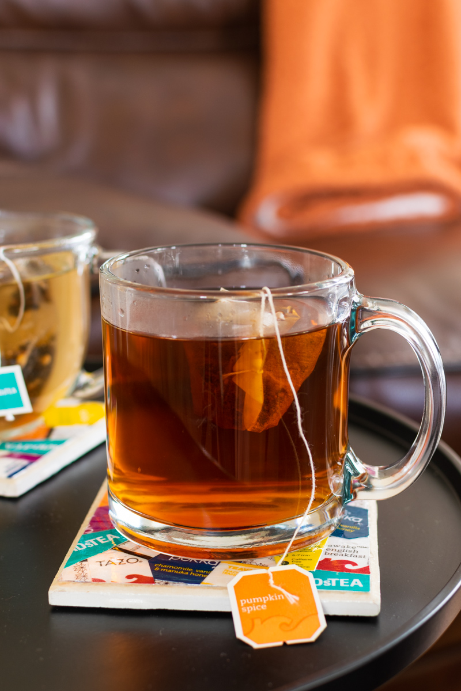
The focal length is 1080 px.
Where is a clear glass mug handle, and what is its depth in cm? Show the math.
Position in the image: (433, 398)
Edges: (397, 493), (402, 305)
Apparent size = √((402 - 397)² + (493 - 305)²) = 188 px
Physical size ≈ 6.5 cm
Depth = focal length × physical size / apparent size = 1080 × 6.5 / 188 = 37.3 cm
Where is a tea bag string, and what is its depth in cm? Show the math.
Position in the image: (301, 432)
Edges: (265, 286), (295, 598)
Apparent size = √((295 - 265)² + (598 - 286)²) = 313 px
Physical size ≈ 9.8 cm
Depth = focal length × physical size / apparent size = 1080 × 9.8 / 313 = 33.8 cm
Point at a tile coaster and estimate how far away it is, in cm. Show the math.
Position in the image: (208, 580)
Edges: (59, 571), (377, 566)
Apparent size = √((377 - 59)² + (571 - 566)²) = 318 px
Physical size ≈ 10.6 cm
Depth = focal length × physical size / apparent size = 1080 × 10.6 / 318 = 36.0 cm
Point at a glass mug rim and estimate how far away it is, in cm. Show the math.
Position in the image: (232, 292)
Edges: (99, 272), (352, 273)
Apparent size = √((352 - 99)² + (273 - 272)²) = 253 px
Physical size ≈ 8.2 cm
Depth = focal length × physical size / apparent size = 1080 × 8.2 / 253 = 35.0 cm
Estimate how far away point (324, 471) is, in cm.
37.0
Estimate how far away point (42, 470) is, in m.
0.44
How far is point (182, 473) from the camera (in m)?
0.36
